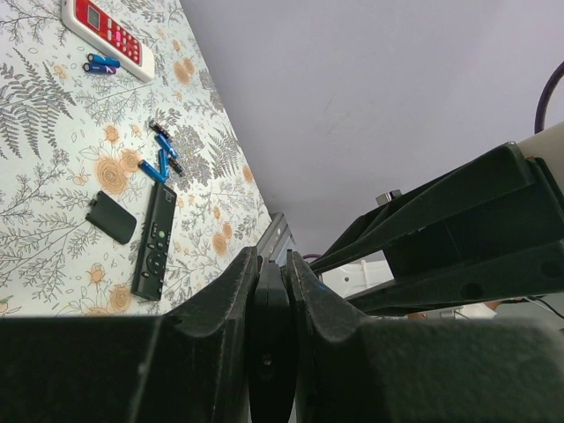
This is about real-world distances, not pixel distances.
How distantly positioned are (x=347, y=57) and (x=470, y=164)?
0.577 m

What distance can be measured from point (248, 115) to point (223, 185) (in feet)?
0.691

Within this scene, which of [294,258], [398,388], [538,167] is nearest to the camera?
[398,388]

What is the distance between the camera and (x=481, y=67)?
2.010ft

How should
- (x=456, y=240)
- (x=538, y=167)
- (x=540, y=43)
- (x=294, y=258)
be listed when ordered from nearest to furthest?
(x=294, y=258)
(x=538, y=167)
(x=456, y=240)
(x=540, y=43)

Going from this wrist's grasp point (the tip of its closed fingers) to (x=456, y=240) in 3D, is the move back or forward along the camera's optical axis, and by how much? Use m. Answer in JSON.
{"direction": "forward", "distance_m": 0.037}

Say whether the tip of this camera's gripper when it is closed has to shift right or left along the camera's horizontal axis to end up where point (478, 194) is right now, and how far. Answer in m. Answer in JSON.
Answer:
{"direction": "right", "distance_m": 0.098}

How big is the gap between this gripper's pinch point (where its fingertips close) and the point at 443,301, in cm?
8.9

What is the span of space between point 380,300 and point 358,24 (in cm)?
62.1

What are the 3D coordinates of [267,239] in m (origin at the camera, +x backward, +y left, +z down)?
(-0.745, 0.016, 0.053)

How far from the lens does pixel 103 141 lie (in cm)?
40.3

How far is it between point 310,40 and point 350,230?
0.569 metres

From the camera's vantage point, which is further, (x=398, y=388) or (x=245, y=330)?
(x=245, y=330)

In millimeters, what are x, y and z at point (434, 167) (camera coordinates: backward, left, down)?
(-709, -330, -97)

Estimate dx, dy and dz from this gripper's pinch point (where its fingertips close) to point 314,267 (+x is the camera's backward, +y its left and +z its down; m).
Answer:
(-0.029, -0.021, 0.009)

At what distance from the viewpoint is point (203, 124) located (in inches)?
24.44

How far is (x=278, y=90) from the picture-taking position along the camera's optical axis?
72.4 cm

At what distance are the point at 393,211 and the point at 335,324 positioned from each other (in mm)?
154

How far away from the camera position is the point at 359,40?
2.132ft

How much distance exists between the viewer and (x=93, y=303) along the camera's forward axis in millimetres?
340

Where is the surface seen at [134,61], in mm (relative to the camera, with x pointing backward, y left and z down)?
(-463, 190, -207)

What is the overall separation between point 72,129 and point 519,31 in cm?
70.0

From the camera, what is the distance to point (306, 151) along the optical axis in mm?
764

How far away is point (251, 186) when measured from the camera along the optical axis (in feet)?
2.441

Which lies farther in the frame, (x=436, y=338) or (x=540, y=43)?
(x=540, y=43)

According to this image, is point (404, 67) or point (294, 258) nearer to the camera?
point (294, 258)

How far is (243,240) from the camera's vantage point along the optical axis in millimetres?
651
